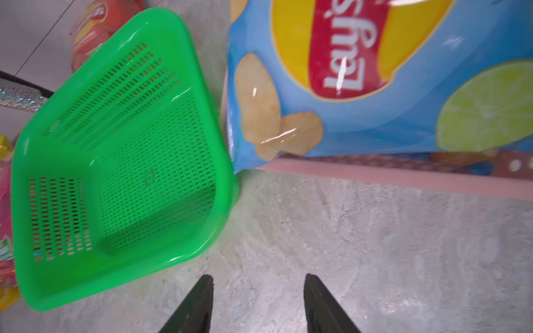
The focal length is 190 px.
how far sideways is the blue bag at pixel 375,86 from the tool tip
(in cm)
Estimate: 6.0 centimetres right.
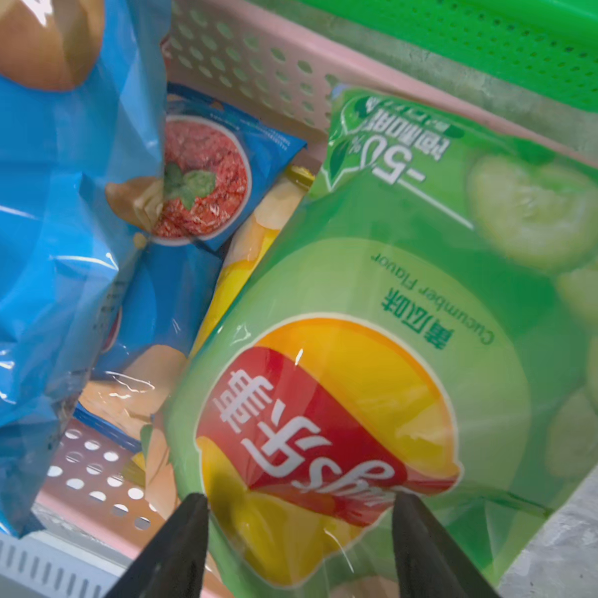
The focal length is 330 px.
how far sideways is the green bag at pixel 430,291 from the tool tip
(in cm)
Estimate: 3.7 centimetres right.
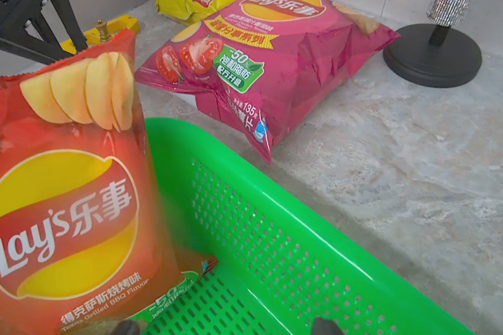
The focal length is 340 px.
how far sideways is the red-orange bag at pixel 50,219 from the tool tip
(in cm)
Estimate: 9.6 centimetres left.
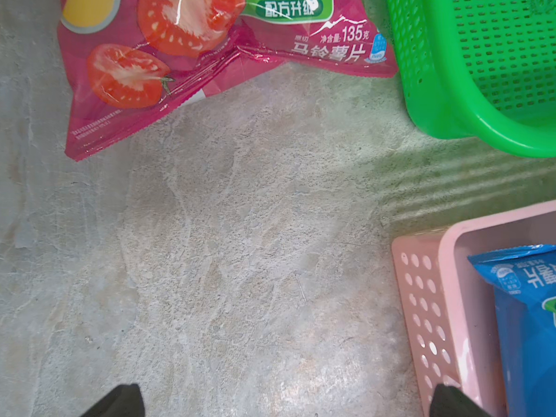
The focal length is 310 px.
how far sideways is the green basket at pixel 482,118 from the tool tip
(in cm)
Estimate: 10.0 centimetres right.
